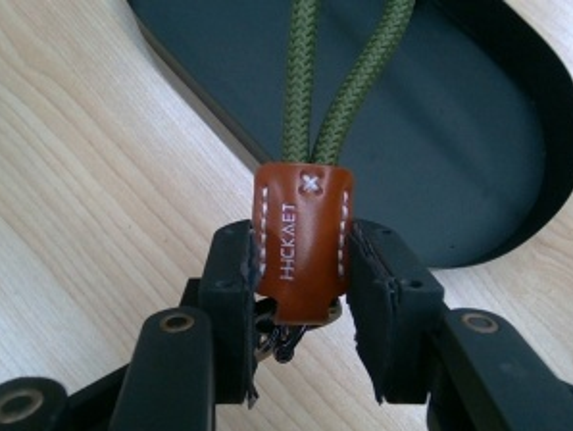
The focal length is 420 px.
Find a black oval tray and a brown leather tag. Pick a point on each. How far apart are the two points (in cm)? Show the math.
Black oval tray: at (464, 154), depth ≈ 23.9 cm
Brown leather tag: at (302, 191), depth ≈ 8.4 cm
Offset across the image ≈ 11.2 cm
Depth offset = 23.9 - 8.4 = 15.5 cm
Straight-line distance = √(offset across the image² + depth offset²) = √(11.2² + 15.5²) = 19.1 cm
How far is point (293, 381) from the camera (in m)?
0.22
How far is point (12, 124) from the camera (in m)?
0.25
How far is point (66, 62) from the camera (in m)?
0.25
